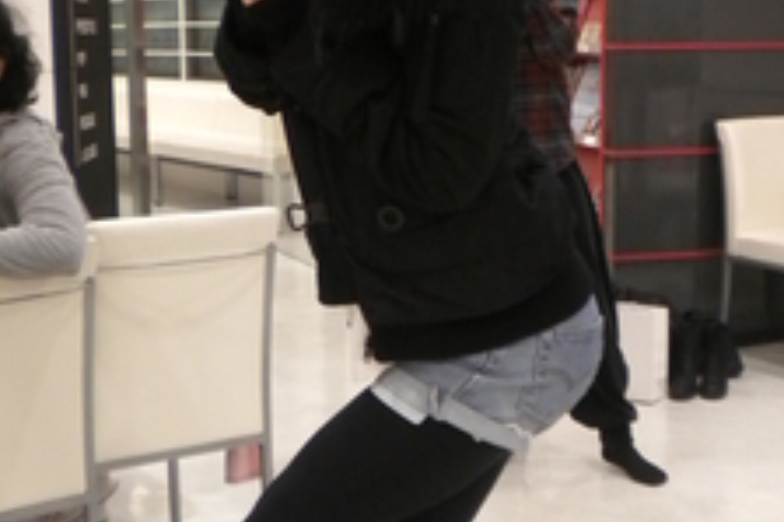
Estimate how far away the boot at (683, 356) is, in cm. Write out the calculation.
Opposite edges: (687, 311), (683, 400)
Physical size ≈ 30.8 cm
Size in the image = sqrt((687 - 683)^2 + (400 - 311)^2) = 89 px
Focal length ≈ 1420 px
Depth = focal length * physical size / size in the image = 1420 * 30.8 / 89 = 491.4 cm
